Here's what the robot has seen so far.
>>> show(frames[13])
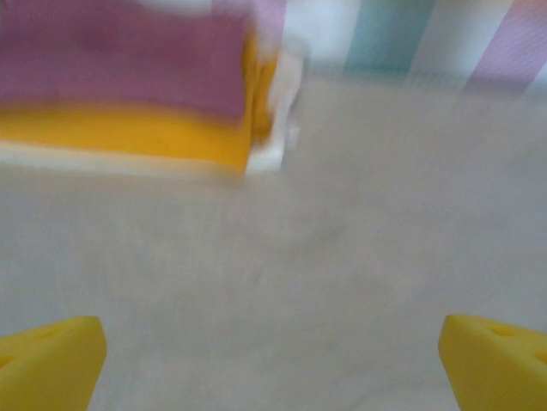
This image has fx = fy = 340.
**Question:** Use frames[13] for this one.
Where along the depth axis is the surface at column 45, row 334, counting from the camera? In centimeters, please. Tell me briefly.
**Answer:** I'd estimate 7.9 centimeters.

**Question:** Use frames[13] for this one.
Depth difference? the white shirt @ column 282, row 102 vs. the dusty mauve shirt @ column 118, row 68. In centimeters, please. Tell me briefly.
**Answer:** The white shirt @ column 282, row 102 is 5.5 centimeters farther back.

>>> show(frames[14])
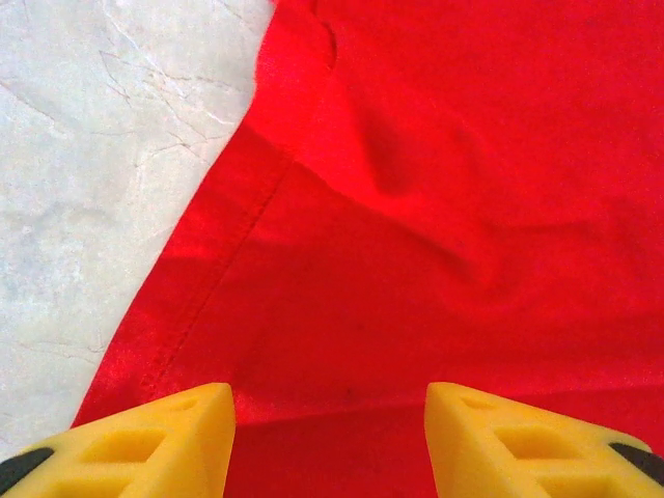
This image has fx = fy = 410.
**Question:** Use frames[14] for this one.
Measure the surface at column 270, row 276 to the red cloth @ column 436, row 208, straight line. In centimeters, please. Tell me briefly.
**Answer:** They're about 5.3 centimeters apart.

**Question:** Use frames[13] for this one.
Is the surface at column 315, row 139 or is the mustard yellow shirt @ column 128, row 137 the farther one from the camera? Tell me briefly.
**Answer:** The surface at column 315, row 139 is further.

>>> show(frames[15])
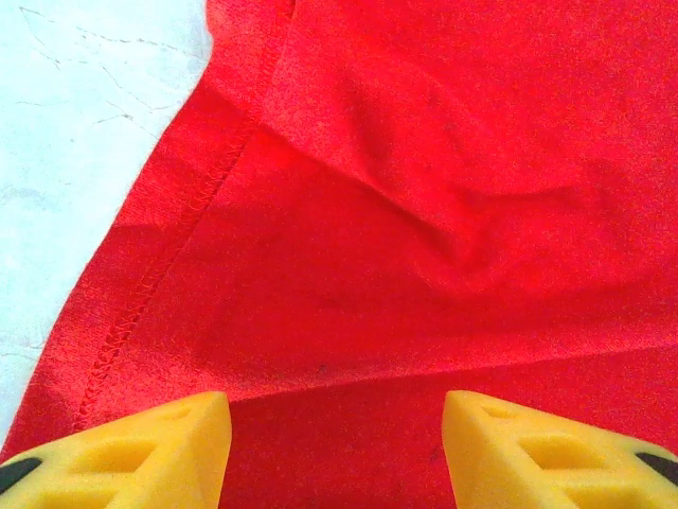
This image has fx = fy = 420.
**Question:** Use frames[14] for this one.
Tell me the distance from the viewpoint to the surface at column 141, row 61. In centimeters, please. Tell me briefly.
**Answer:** It's 11.2 centimeters away.

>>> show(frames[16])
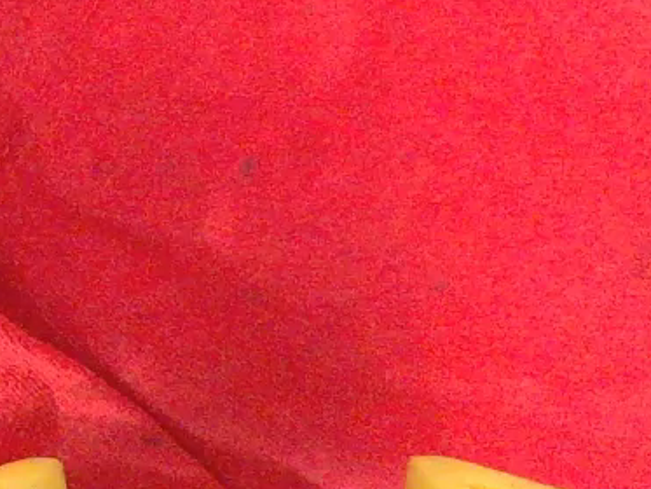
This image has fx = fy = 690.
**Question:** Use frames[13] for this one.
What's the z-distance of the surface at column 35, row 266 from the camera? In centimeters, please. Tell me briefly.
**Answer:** Maybe 22.5 centimeters.

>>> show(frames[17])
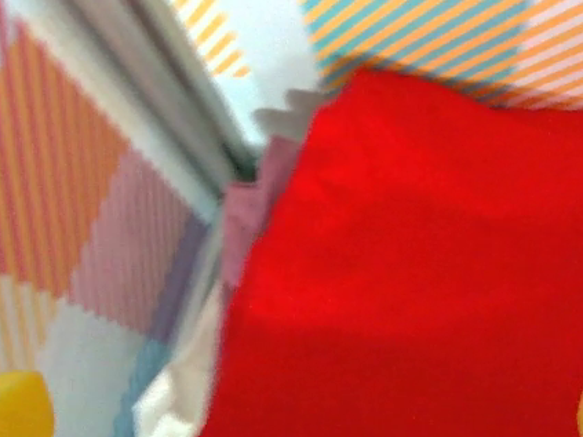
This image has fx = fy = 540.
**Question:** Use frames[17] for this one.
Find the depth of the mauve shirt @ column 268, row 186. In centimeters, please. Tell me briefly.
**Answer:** I'd estimate 25.4 centimeters.

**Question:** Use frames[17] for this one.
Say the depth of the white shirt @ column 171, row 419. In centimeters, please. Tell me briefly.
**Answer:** The camera is 26.2 centimeters from the white shirt @ column 171, row 419.

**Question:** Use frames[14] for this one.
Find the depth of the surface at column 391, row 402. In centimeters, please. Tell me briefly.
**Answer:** Around 12.6 centimeters.

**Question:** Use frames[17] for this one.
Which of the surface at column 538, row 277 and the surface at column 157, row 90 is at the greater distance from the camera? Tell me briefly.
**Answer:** The surface at column 157, row 90 is the more distant one.

